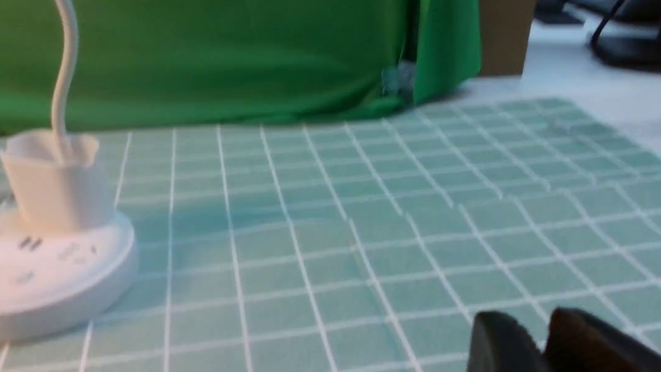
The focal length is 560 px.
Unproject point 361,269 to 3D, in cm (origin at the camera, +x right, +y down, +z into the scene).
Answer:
(2.2, 6.0, 40.4)

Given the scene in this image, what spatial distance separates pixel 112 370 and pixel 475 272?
0.25m

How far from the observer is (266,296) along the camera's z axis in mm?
376

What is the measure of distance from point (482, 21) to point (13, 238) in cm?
61.7

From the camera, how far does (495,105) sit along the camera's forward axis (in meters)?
0.69

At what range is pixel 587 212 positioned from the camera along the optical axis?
475 mm

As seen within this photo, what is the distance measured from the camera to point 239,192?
1.640ft

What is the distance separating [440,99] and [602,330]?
0.62 m

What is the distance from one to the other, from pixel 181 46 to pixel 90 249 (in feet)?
0.98

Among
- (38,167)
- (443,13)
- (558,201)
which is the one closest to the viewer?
(38,167)

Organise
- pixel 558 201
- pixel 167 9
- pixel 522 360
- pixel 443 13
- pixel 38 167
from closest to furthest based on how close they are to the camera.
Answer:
pixel 522 360, pixel 38 167, pixel 558 201, pixel 167 9, pixel 443 13

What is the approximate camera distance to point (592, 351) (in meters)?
0.10

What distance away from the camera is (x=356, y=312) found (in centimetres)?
36.4

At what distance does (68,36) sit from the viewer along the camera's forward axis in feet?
1.13

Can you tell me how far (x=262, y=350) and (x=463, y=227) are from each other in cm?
20.2

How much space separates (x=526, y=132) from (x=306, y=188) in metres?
0.27

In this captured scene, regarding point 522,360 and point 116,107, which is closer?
point 522,360

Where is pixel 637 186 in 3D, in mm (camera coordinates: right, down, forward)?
(276, 1, 516)

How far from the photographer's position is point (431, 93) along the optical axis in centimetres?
69.9

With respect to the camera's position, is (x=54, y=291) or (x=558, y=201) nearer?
(x=54, y=291)

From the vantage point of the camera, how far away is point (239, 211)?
0.47 metres

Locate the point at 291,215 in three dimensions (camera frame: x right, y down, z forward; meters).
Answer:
(-0.033, 0.025, 0.466)
